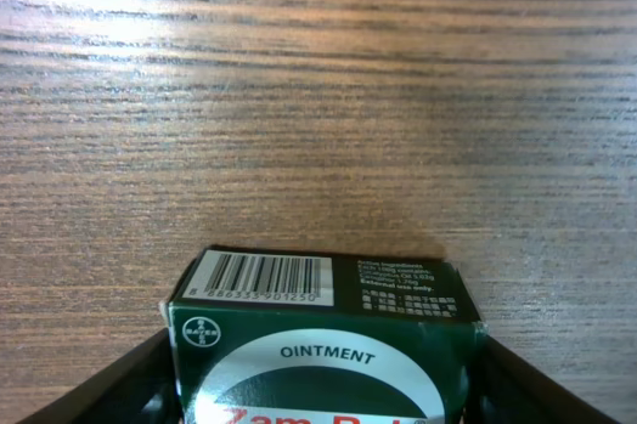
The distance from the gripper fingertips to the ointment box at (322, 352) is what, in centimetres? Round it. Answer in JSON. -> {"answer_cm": 2}
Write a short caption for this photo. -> A dark green box of ointment sits between black gripper fingers above a wood-grain surface.
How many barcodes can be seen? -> One barcode
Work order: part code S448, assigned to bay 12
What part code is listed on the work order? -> S448
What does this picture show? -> It shows a dark green Bayer ointment box with a barcode on its top, held near two black gripper fingers against a brown wood-grain surface.
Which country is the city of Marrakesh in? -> Marrakesh is in Morocco.
